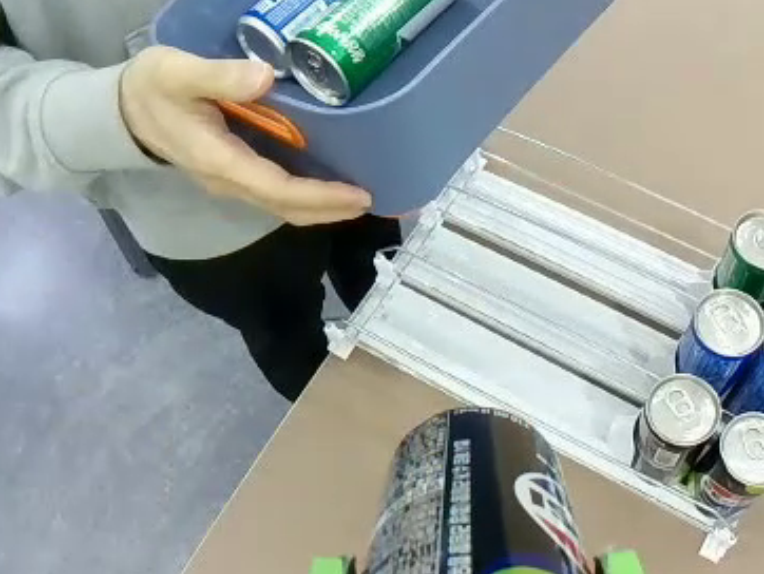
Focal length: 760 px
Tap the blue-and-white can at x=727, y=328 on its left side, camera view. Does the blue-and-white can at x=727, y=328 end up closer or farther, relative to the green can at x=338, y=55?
Farther
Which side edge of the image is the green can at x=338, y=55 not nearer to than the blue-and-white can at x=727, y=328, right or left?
Right
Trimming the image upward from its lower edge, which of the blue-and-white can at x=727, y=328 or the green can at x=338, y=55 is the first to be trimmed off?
The blue-and-white can
